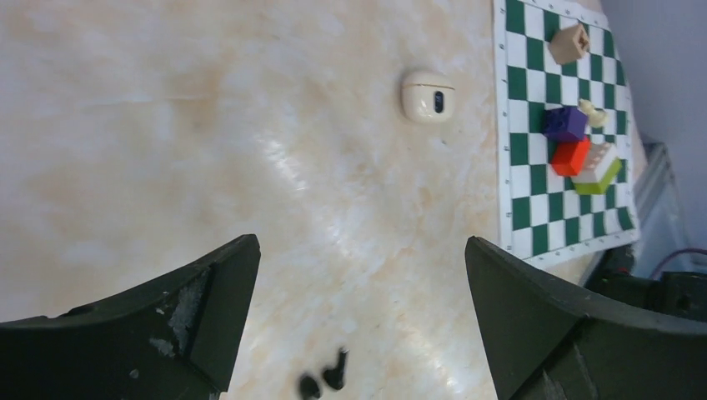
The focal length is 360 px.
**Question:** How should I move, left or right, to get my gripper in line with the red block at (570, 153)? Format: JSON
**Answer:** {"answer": "right"}

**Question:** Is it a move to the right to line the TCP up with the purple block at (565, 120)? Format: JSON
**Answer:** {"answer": true}

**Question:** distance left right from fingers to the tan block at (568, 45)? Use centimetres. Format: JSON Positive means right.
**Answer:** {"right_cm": 24.8}

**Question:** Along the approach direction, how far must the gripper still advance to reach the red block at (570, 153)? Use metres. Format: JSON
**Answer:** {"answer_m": 0.243}

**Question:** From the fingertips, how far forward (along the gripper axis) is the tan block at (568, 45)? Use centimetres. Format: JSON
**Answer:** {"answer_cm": 33.4}

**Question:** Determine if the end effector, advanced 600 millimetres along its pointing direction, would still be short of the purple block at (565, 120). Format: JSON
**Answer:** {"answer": false}

